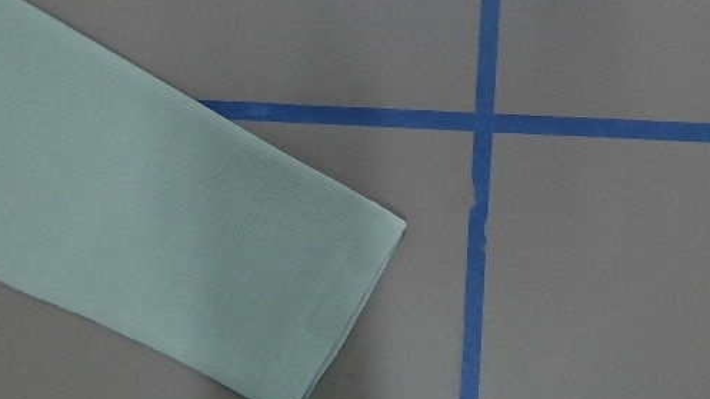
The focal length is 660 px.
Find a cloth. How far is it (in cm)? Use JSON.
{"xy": [96, 192], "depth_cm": 36.5}
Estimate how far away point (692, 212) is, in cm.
34.7
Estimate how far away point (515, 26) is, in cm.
35.2
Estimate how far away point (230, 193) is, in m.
0.36
